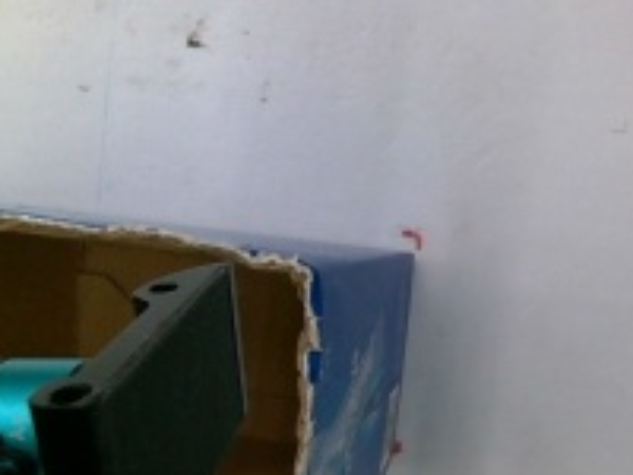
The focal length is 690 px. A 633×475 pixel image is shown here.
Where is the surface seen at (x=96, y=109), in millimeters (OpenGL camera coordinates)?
(-101, 59, -351)

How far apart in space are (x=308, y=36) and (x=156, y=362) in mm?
263

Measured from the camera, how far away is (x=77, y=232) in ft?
0.54

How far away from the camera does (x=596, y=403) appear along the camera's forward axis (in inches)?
11.23

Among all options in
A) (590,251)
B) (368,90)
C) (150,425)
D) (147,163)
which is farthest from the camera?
(147,163)

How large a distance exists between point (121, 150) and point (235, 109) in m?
0.06

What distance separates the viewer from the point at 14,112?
0.36 m

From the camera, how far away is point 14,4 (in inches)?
14.28

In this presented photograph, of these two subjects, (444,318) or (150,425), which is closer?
(150,425)

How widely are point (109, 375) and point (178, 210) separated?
267 millimetres

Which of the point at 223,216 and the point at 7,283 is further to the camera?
the point at 223,216

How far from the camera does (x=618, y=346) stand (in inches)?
11.15

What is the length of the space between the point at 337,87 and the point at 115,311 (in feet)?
0.49

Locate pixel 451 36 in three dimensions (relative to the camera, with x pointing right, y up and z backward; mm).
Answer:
(60, 89, -306)

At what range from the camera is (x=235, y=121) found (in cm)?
33.2

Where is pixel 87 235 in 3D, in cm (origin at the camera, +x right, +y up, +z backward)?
(-5.0, 0.0, -16.6)

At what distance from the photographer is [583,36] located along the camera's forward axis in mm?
290

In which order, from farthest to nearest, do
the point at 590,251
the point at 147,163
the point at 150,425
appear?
the point at 147,163 → the point at 590,251 → the point at 150,425

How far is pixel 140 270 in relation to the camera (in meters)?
0.34

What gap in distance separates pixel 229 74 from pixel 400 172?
0.09m

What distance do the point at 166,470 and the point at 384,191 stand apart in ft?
0.78

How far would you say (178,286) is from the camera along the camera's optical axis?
0.331 ft

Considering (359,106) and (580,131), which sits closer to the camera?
(580,131)
